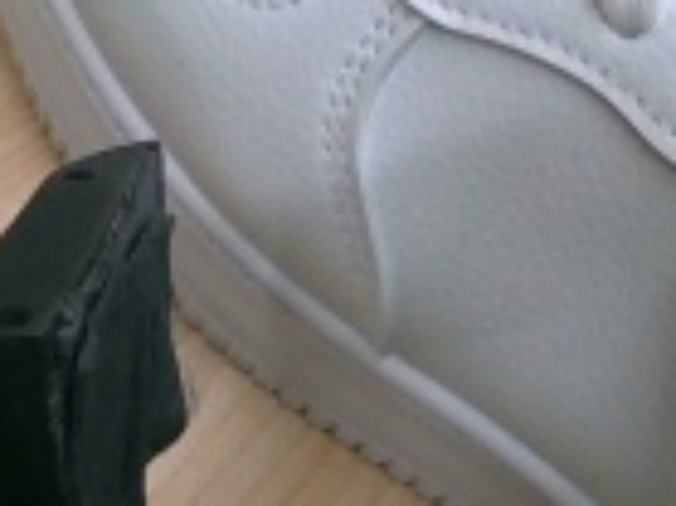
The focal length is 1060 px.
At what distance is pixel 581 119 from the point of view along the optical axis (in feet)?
0.409

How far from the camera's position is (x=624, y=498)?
138mm

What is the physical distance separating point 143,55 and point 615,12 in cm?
6.6

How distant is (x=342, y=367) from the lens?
15.5 cm

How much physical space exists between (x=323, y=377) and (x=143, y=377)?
0.253ft

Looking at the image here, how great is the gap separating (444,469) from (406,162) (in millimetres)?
51

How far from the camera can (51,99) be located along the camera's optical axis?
0.566 ft

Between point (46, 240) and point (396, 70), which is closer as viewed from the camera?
point (46, 240)

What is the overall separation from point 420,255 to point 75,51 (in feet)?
0.207

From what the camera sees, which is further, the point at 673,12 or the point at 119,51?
the point at 119,51

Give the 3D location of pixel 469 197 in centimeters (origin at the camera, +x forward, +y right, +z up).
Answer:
(13.4, 1.7, 0.7)

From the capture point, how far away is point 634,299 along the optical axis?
12.7 centimetres

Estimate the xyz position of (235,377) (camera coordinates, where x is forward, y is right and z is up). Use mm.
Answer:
(174, -17, -20)

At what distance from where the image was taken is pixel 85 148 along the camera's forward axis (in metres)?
0.167

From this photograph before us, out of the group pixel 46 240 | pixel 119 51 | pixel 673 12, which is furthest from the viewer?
pixel 119 51

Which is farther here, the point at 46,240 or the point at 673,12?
the point at 673,12

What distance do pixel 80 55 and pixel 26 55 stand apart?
0.065 ft

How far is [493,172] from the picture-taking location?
0.131 m

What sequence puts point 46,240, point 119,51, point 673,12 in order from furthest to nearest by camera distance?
point 119,51
point 673,12
point 46,240

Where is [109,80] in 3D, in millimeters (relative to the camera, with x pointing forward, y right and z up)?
(157, -34, 26)

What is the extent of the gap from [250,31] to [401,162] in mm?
27

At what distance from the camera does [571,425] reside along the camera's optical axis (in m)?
0.137

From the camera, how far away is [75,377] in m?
0.070
